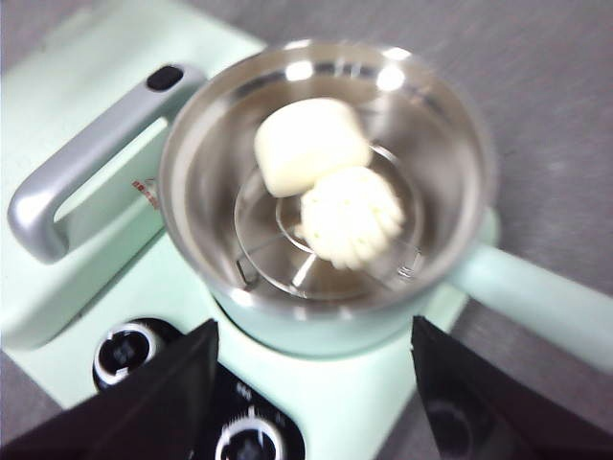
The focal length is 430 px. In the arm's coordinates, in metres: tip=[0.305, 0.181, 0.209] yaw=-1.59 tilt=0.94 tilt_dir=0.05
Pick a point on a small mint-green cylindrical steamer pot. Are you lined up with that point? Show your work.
Small mint-green cylindrical steamer pot: at (299, 306)
Where the gripper would land if lowered vertically: (335, 412)
Offset right in the picture ≈ -0.010 m
Offset up in the picture ≈ 0.025 m
Picture right, in the arm's axes = (cos(yaw), sin(yaw)) = (cos(-1.59), sin(-1.59)) = (-0.019, -1.000)
Picture up, in the arm's axes = (-sin(yaw), cos(yaw)) = (1.000, -0.019)
Move = offset right × picture right + offset up × picture up = -0.010 × (-0.019, -1.000) + 0.025 × (1.000, -0.019) = (0.025, 0.010) m
New position = tip + move = (0.305, 0.181) + (0.025, 0.010) = (0.330, 0.191) m
Distance to move = √(0.025² + 0.010²) = 0.027 m
Lined up (within 0.02 m)? 0.027 ≥ 0.02, so no
